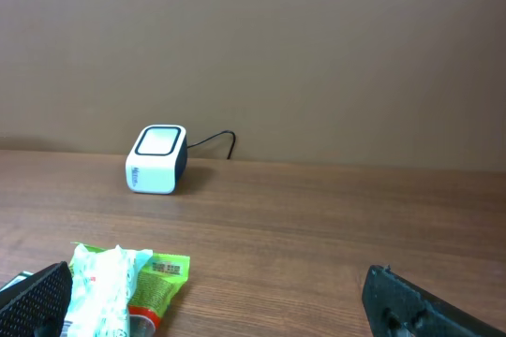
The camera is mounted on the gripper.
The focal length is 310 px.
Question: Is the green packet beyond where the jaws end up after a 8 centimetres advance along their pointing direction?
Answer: yep

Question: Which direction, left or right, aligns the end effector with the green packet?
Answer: left

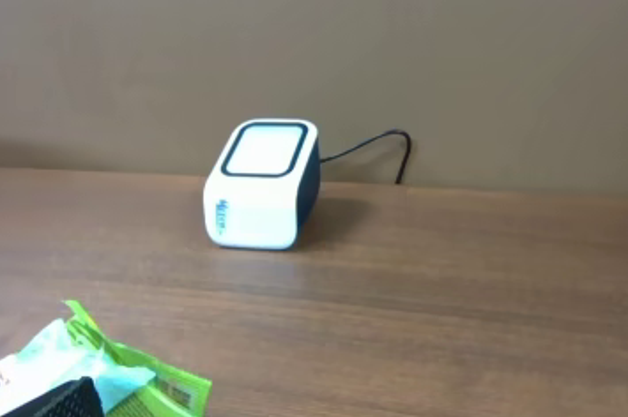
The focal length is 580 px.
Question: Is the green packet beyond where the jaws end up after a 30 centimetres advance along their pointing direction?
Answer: nope

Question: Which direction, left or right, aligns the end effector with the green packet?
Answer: left

